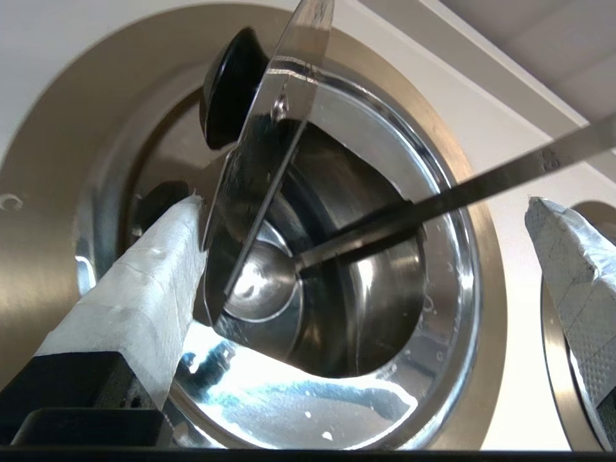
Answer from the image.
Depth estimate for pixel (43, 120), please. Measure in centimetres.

18.0 cm

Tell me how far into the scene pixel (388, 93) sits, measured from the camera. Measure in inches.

11.4 in

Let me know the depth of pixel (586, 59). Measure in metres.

0.350 m

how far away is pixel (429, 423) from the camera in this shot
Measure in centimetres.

23.9 cm

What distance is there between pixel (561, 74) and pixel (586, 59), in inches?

0.9 in

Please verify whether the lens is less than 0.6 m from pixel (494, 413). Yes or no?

Yes

